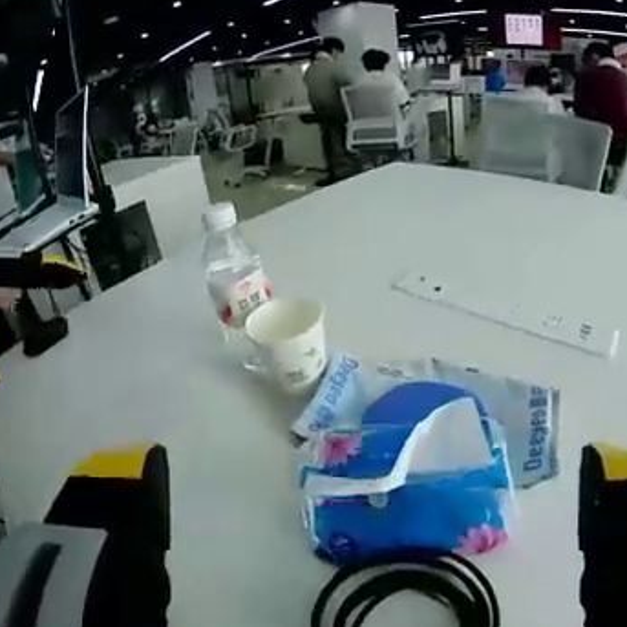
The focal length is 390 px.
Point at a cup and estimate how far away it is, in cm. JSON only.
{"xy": [289, 340], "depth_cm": 32.6}
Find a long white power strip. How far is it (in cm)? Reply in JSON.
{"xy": [574, 331], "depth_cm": 40.3}
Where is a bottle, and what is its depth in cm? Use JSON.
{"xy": [233, 267], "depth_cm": 35.8}
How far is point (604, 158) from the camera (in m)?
0.815
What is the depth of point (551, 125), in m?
0.932
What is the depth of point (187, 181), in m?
1.844
